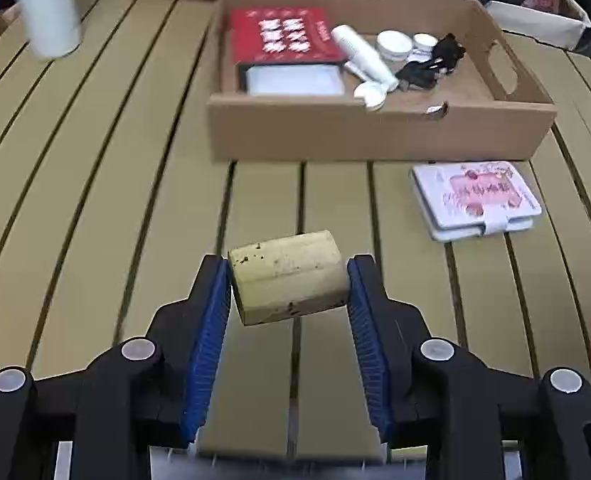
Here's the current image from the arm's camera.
Of the shallow cardboard box at (x=382, y=123) and the red box at (x=283, y=35), the shallower in depth is the shallow cardboard box.
Taking depth into account, the slatted wooden table at (x=77, y=158) and the red box at (x=283, y=35) are 238 mm apart.
Of the pink patterned case at (x=478, y=195) and the white bottle at (x=365, y=55), nearest the camera position is the pink patterned case.
Measured point to point, the yellowish rectangular block at (x=288, y=277) and the shallow cardboard box at (x=382, y=123) are 246 mm apart.
For the slatted wooden table at (x=77, y=158) versus the yellowish rectangular block at (x=288, y=277), closer to the camera is the yellowish rectangular block.
In the real scene, the white bottle at (x=365, y=55) and the pink patterned case at (x=478, y=195) are separated by 191 mm, point to point.
